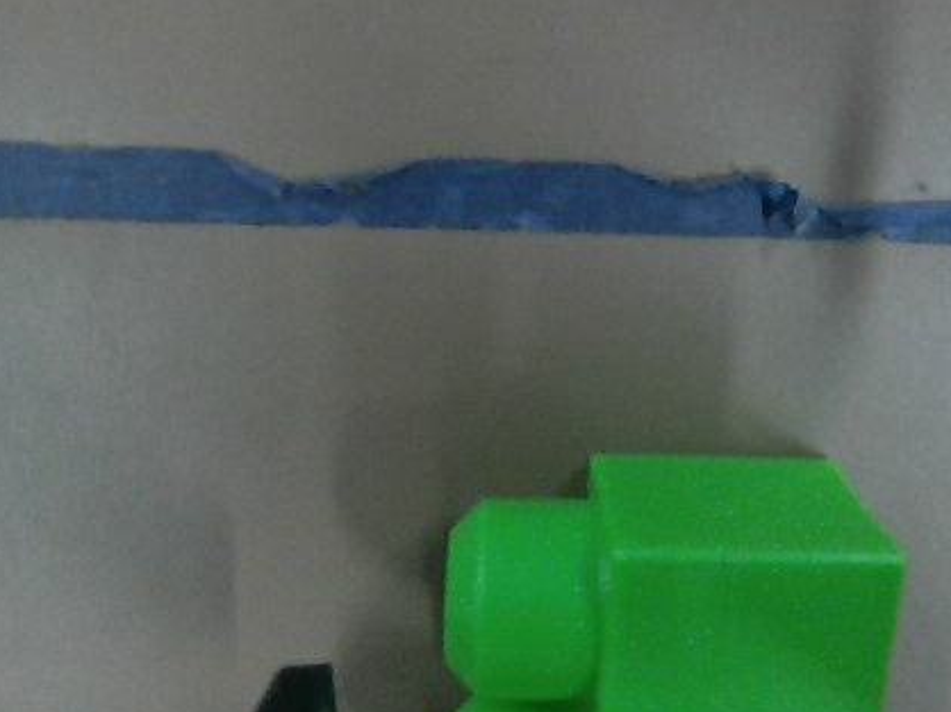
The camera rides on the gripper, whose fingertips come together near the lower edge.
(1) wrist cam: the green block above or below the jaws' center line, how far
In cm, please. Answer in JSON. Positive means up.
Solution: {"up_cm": 1.9}
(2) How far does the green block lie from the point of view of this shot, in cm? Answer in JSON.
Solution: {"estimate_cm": 13.0}
